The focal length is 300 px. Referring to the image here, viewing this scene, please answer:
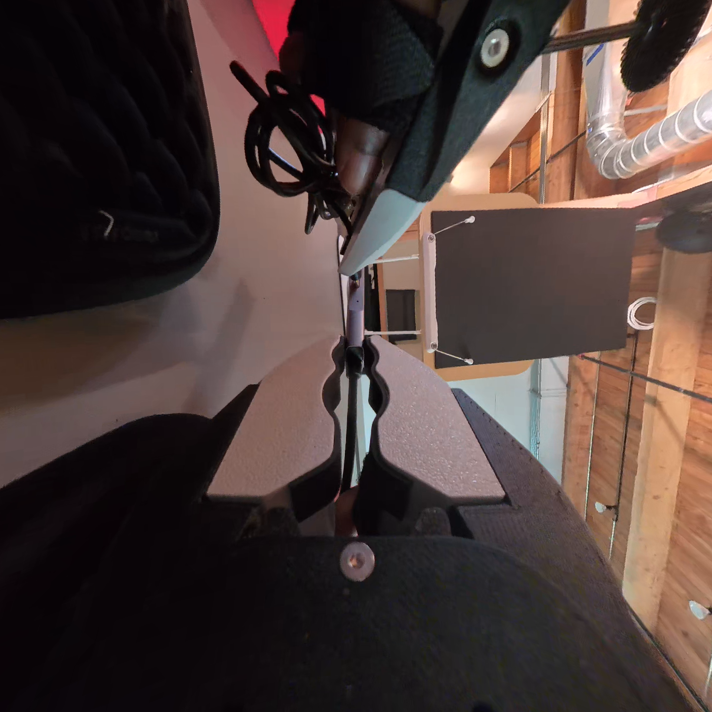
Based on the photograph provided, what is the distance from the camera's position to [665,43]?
1.130 meters

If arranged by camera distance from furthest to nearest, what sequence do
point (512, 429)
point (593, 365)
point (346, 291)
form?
point (512, 429) > point (593, 365) > point (346, 291)

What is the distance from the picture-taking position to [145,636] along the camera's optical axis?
0.137 ft

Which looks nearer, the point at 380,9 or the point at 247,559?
the point at 247,559

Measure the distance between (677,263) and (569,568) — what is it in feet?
12.344

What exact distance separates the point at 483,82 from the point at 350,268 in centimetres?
8.0

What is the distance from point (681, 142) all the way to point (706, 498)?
2939 mm

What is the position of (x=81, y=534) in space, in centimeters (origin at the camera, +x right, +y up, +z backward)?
(-6.0, -3.9, -6.5)

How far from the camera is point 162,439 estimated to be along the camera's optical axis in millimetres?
91

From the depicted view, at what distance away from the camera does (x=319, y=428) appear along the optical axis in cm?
8.0

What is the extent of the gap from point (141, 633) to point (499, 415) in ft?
18.106

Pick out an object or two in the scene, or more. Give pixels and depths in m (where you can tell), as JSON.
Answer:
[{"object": "hub", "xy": [355, 308], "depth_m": 0.140}, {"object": "black cable", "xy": [289, 142]}, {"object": "black padded case", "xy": [96, 154], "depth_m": 0.069}]

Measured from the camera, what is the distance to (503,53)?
6.6 centimetres

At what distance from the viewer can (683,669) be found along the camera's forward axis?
298.6 centimetres

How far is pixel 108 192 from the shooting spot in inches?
2.84

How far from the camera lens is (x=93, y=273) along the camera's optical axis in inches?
2.80

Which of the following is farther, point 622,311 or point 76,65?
point 622,311

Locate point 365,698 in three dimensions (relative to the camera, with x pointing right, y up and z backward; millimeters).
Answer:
(1, -43, -37)
